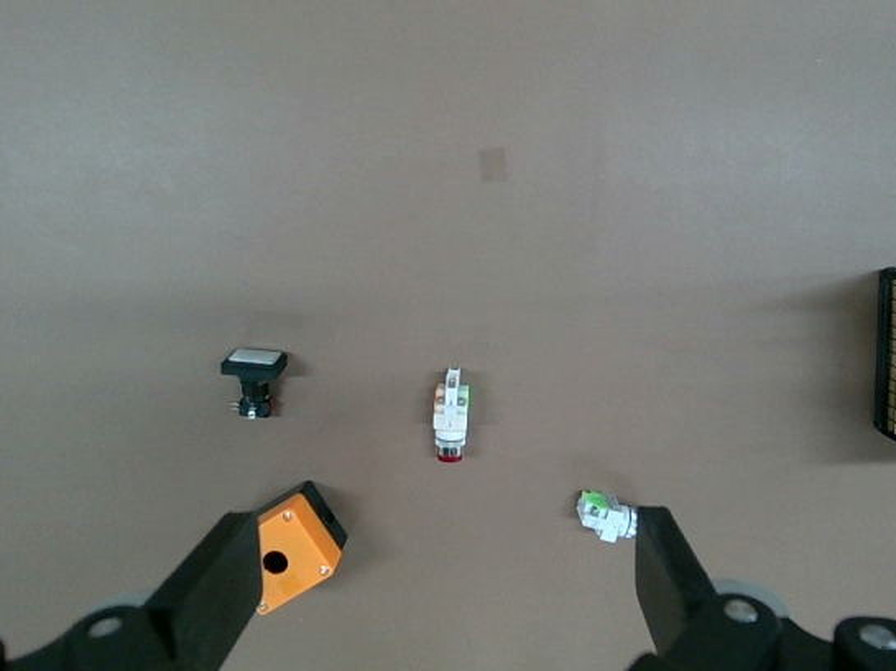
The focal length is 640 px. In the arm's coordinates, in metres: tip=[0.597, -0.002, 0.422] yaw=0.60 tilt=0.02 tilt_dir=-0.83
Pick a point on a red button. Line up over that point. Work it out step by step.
Red button: at (451, 416)
Where the gripper would land: (479, 298)
Gap right in the image ≈ -0.027 m
Gap up in the image ≈ -0.100 m
Image right, in the arm's axes = (cos(yaw), sin(yaw)) = (cos(0.60), sin(0.60)) = (0.825, 0.565)
Image up, in the arm's axes = (-sin(yaw), cos(yaw)) = (-0.565, 0.825)
Move = gap right × image right + gap up × image up = -0.027 × (0.825, 0.565) + (-0.100) × (-0.565, 0.825) = (0.034, -0.098) m
Target = tip + move = (0.597, -0.002) + (0.034, -0.098) = (0.631, -0.100) m
Length of the move = √(0.034² + (-0.098)²) = 0.104 m
Lined up before the move (within 0.02 m)? 0.104 ≥ 0.02, so no
